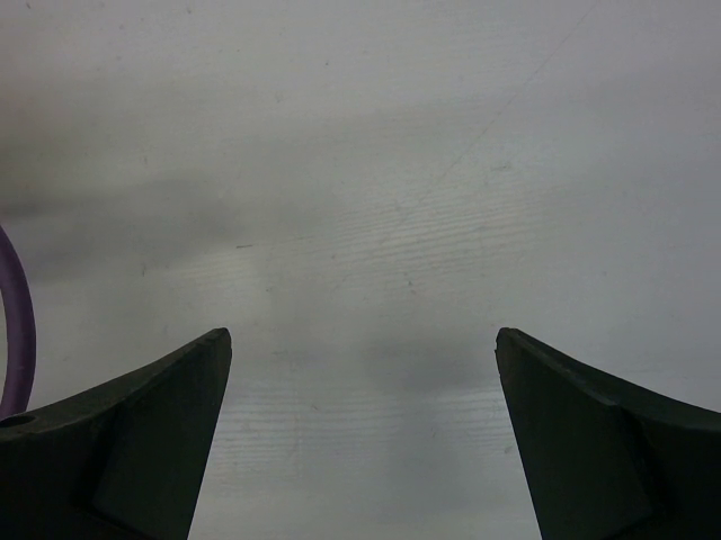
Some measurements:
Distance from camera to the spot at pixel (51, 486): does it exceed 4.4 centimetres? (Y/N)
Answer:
Y
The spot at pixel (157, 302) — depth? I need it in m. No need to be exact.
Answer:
About 0.25 metres
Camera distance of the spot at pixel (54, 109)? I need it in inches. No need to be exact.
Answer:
About 10 inches
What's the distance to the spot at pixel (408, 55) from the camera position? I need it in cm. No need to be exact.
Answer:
About 24 centimetres
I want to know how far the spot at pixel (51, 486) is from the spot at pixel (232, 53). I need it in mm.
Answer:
About 248 millimetres
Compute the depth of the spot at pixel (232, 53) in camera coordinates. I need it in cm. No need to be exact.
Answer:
About 25 centimetres
